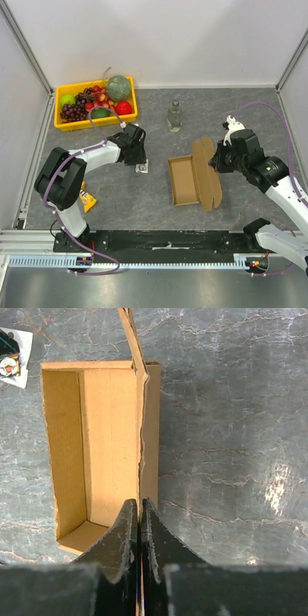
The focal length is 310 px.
Q: Quick one: depth of the box at pixel (97, 437)?
A: 308mm
Q: How far off is point (262, 425) from whoever took this picture?
A: 298mm
Q: In three-dimensional space, how far apart are point (237, 562) and the box at pixel (97, 437)?
A: 188mm
Q: Please report the distance between the lens and point (289, 481).
A: 295mm
Q: Are the camera and point (107, 451) separated by more than 210mm?
A: yep
Q: How far does the camera sit from point (191, 462)?
A: 320mm
Q: Please give distance of point (128, 423) from point (67, 421).
A: 60mm
